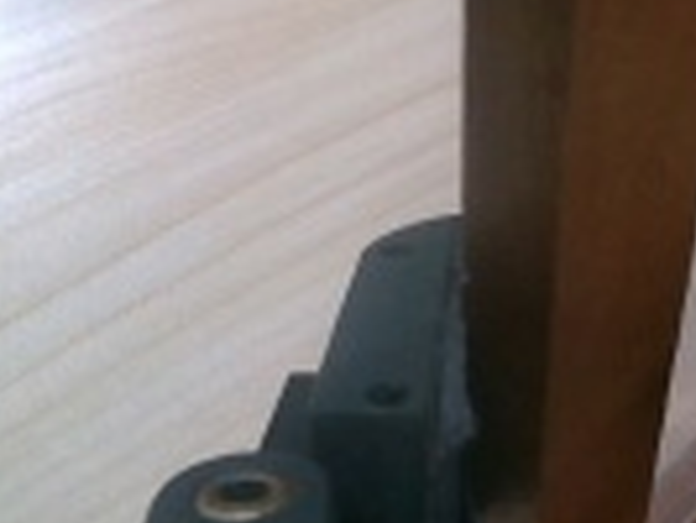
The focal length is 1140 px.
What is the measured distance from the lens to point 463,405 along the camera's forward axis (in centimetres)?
7.9

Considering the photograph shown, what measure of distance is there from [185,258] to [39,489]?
5.6 centimetres

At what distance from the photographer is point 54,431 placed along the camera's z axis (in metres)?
0.206

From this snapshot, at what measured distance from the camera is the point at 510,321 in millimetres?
71

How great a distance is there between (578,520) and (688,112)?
0.111 ft

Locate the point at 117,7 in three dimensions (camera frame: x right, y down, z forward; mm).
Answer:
(-55, -62, 285)

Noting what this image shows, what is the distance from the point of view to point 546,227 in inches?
2.52

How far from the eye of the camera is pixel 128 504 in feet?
0.648

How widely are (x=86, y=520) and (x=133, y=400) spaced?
0.081 feet

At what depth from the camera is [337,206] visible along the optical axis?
0.249 metres

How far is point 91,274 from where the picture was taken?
23.0cm

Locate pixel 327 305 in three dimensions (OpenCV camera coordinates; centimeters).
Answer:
(-0.3, 0.9, 23.0)

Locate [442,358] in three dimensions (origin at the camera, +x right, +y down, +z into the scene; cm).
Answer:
(0.7, 0.7, 7.9)

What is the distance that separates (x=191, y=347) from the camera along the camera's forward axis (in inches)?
8.68

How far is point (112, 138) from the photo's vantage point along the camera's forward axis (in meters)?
0.255

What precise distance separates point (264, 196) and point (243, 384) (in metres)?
0.049
